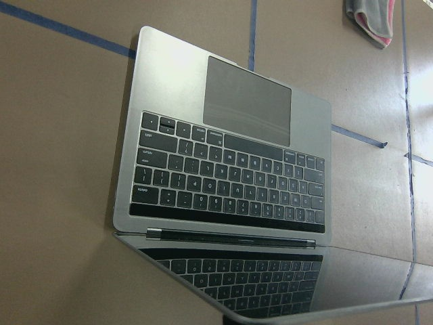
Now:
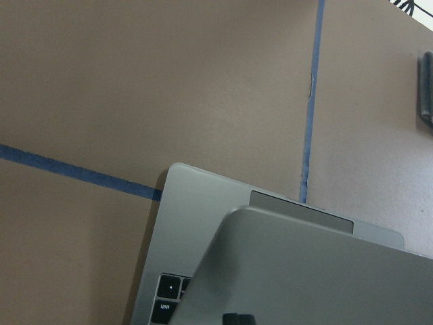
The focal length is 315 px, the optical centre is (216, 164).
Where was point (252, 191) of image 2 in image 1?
[209, 57]
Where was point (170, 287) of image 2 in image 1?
[151, 121]
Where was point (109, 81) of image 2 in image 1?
out of view
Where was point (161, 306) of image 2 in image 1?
[145, 134]
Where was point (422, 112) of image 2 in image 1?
[347, 10]
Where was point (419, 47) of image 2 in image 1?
out of view
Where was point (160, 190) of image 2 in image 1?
[133, 50]
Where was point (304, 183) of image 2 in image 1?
[252, 57]
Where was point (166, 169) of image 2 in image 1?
[136, 33]
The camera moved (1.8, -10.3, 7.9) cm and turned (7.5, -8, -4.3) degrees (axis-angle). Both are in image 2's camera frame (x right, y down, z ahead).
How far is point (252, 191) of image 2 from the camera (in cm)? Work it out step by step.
In image 1: (209, 57)
Lens distortion: small
With the camera's turn undone = (209, 57) rotated by (-7.5, 8, 4.3) degrees = (259, 102)
Parallax in y = 102 − 191 = -89 px
Pixels from centre = 102 − 164 = -62 px
Depth = (focal length × move down − pixels from centre × move ahead) / parallax = (315 × (-10.3) − (-62) × 7.9) / (-89) = (-3244.5 − (-489.8)) / (-89) = -2754.7 / (-89) = 31.0 cm
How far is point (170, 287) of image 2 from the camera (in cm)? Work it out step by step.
In image 1: (151, 121)
Lens distortion: small
With the camera's turn undone = (151, 121) rotated by (-7.5, 8, 4.3) degrees = (198, 160)
Parallax in y = 160 − 287 = -127 px
Pixels from centre = 160 − 164 = -4 px
Depth = (focal length × move down − pixels from centre × move ahead) / parallax = (315 × (-10.3) − (-4) × 7.9) / (-127) = (-3244.5 − (-31.6)) / (-127) = -3212.9 / (-127) = 25.3 cm
